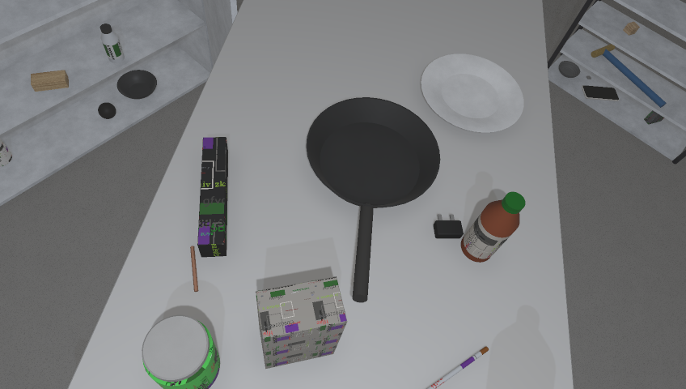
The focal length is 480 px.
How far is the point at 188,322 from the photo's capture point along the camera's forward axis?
23.09 inches

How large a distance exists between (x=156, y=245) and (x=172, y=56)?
1.323 metres

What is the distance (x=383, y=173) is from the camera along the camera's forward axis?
87.6 centimetres

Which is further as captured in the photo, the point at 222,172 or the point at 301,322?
the point at 222,172

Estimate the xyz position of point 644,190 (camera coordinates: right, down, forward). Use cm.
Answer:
(113.7, -1.7, 181.8)

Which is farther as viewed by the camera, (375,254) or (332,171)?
(332,171)

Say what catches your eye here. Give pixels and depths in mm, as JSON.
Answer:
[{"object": "charger", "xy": [447, 228], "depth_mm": 816}, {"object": "pan", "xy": [372, 163], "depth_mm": 885}, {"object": "box", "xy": [213, 198], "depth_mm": 762}]

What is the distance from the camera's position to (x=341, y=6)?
3.650ft

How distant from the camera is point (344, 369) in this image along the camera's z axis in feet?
2.276

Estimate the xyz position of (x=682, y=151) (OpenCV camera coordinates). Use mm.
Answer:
(1370, -171, 1945)

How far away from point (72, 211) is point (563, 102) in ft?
6.190

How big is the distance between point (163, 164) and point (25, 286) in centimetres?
53.4

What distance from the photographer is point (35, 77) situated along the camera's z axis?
54.55 inches

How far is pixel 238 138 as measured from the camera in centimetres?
88.3

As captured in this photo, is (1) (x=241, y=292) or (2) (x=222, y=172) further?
(2) (x=222, y=172)

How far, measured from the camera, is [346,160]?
882 mm

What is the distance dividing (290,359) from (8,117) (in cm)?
118.0

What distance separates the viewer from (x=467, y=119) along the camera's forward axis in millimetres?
965
